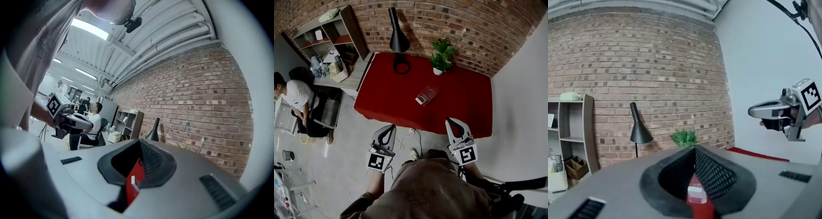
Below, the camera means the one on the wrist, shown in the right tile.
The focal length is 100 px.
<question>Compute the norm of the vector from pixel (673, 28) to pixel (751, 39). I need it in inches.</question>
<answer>36.6in.</answer>
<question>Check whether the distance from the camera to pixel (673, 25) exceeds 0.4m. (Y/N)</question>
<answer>Y.</answer>
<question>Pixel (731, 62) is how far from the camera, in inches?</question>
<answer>41.2in.</answer>
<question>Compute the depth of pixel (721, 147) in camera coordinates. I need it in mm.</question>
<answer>1022mm.</answer>
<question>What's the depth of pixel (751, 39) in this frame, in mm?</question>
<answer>735mm.</answer>
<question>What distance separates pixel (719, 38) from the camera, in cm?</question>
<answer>116.9cm.</answer>
